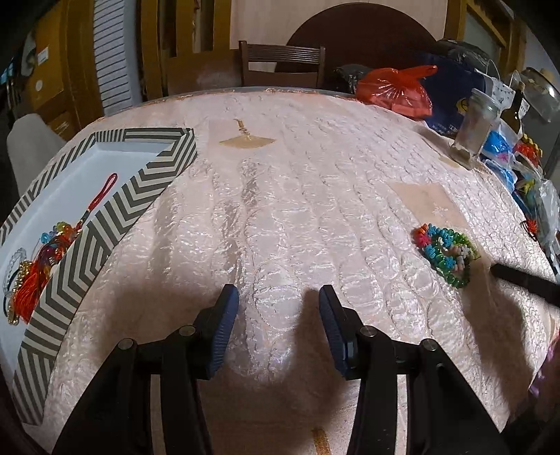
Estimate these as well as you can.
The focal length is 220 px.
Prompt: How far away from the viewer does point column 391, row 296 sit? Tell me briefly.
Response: Close to 5.1 in.

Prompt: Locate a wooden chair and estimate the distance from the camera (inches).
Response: column 281, row 66, 33.7 in

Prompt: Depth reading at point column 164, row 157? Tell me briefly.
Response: Somewhere near 6.4 in.

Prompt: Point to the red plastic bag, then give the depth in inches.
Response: column 395, row 91, 16.5 in

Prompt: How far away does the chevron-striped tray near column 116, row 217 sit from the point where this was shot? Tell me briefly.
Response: About 5.0 in from the camera.

